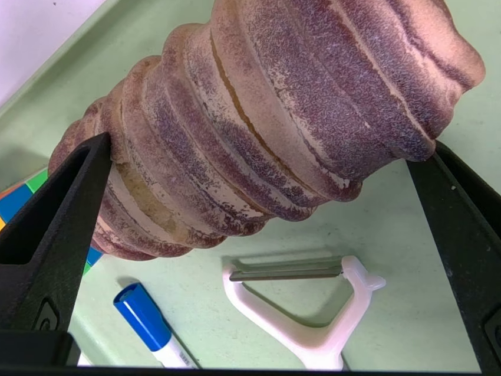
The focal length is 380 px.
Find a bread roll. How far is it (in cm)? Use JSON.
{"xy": [269, 99], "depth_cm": 8.2}
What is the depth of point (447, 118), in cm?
7.8
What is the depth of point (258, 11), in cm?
8.1
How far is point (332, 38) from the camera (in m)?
0.073
